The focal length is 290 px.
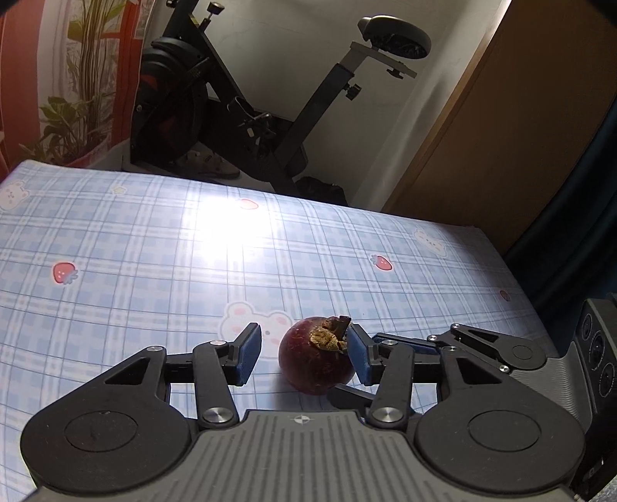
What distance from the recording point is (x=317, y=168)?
113.9 cm

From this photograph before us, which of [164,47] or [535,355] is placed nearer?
[535,355]

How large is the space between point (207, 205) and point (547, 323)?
69.7 centimetres

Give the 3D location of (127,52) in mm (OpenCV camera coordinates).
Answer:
(-503, -604, 538)

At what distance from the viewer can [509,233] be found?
0.53 m

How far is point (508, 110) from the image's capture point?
14.64 inches

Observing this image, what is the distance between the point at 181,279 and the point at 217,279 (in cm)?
3.2

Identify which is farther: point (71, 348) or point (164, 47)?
point (164, 47)

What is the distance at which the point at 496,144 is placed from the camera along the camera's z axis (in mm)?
422

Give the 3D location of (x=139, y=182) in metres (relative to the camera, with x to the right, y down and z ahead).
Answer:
(-0.189, -0.094, 0.284)

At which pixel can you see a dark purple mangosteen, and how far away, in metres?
(314, 359), 0.174 metres

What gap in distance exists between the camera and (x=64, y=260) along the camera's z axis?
19.2 centimetres

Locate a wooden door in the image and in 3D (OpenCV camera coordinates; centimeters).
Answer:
(501, 135), at (37.1, -24.1, 40.8)

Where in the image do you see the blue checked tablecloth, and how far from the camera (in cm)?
[154, 247], 23.9 cm

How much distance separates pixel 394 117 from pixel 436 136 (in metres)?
0.57

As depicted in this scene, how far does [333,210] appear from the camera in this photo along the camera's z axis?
0.37m

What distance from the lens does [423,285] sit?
1.100ft

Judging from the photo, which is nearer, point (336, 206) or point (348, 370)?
point (348, 370)

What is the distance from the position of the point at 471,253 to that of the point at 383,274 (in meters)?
0.23

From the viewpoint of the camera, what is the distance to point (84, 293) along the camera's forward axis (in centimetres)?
18.5
